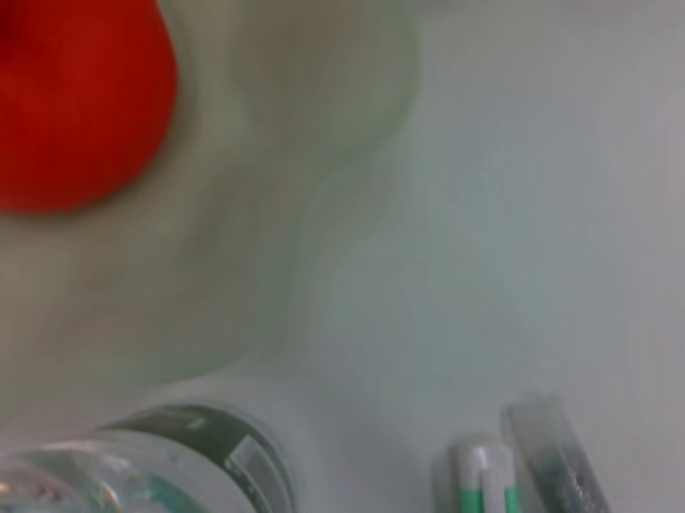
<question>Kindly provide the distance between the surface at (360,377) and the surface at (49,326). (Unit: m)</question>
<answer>0.096 m</answer>
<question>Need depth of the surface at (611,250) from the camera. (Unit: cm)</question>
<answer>20.6 cm</answer>
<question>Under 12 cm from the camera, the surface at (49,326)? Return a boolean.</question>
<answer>false</answer>
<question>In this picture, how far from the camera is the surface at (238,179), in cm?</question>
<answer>20.8 cm</answer>
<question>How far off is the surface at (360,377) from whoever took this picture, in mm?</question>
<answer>199 mm</answer>
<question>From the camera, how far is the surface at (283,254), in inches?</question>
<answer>8.1 in</answer>
